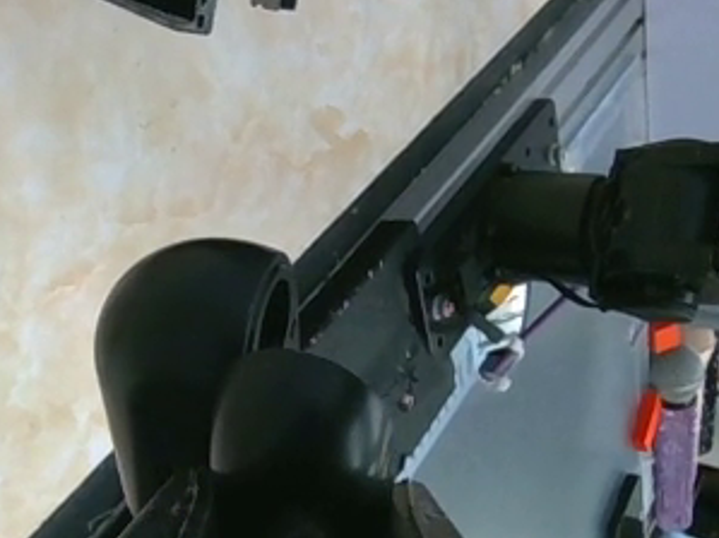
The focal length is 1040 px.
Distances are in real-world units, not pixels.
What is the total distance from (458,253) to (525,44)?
15.9 centimetres

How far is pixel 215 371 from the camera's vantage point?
137 millimetres

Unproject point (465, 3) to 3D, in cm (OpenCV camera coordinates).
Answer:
(5.5, -13.9, 56.9)

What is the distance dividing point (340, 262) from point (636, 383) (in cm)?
56.4

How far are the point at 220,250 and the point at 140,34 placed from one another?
0.227 m

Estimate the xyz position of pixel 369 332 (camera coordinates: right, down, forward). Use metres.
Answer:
(0.004, 0.032, 0.506)

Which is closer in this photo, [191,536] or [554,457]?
[191,536]

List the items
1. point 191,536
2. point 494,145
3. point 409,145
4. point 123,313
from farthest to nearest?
1. point 494,145
2. point 409,145
3. point 123,313
4. point 191,536

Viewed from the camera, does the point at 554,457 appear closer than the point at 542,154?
No

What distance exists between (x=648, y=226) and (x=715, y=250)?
0.119 ft

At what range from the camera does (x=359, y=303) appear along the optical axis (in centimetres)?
49.6

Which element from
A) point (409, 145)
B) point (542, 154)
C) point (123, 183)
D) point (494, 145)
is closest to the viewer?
point (123, 183)

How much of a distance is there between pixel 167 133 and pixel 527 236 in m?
0.266

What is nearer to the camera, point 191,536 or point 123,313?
point 191,536

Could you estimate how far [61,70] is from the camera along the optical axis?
1.055 feet

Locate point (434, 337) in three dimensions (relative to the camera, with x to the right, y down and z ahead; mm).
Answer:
(39, 38, 562)

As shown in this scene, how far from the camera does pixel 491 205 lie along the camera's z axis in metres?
0.592

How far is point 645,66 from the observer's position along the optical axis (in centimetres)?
86.9

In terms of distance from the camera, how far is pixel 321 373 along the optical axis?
0.417 ft

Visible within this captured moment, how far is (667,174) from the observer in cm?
53.2

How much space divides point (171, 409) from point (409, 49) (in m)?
0.404

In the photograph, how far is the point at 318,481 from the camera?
123 mm

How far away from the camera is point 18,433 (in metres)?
0.320
